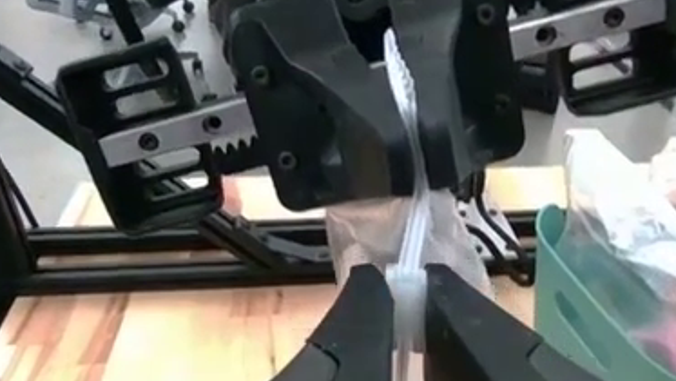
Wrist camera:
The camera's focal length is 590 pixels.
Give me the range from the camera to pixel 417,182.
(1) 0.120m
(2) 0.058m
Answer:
(1) 0.120m
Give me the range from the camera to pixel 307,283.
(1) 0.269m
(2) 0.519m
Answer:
(2) 0.519m
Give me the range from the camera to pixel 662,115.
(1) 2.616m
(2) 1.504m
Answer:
(1) 2.616m
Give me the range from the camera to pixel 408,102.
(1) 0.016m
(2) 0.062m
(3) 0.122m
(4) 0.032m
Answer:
(3) 0.122m
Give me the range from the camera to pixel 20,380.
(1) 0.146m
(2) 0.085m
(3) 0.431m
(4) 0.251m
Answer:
(3) 0.431m
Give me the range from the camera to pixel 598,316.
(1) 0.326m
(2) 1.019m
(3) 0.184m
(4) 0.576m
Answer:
(1) 0.326m
